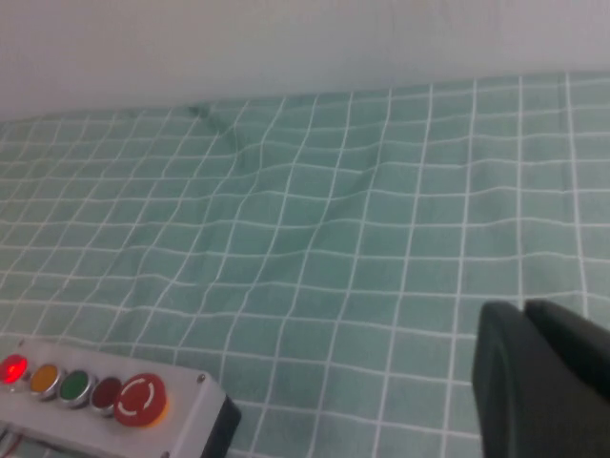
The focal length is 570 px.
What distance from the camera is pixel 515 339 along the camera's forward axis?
8.7cm

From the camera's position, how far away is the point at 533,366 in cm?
7.4

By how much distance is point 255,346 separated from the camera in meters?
0.475

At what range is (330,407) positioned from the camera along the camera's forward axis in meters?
0.430

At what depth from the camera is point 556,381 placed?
68mm

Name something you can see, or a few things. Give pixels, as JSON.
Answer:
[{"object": "white wall", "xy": [287, 48]}]

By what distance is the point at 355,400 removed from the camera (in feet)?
1.397
